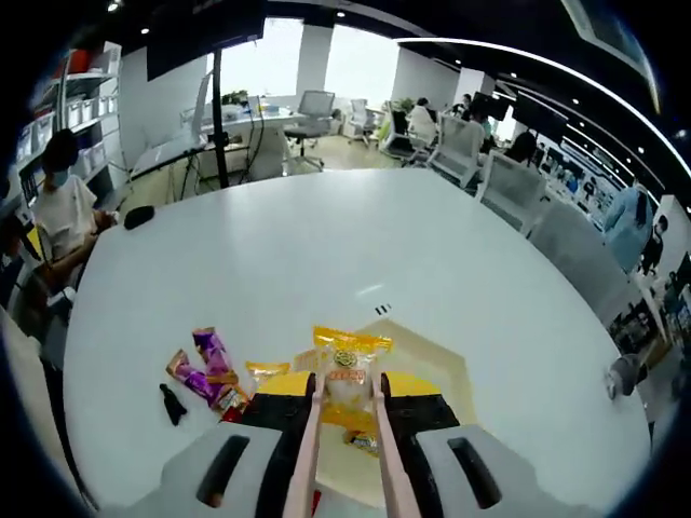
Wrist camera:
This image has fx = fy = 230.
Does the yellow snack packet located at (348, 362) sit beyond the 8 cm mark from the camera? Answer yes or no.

yes

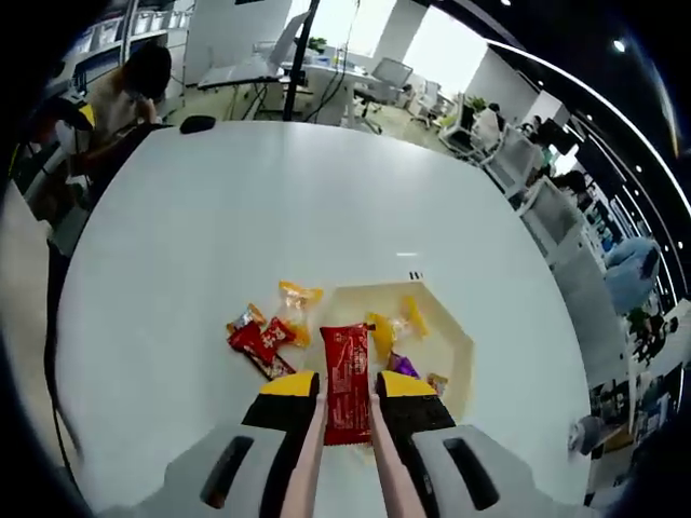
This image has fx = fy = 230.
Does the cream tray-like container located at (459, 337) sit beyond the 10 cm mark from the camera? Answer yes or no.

yes

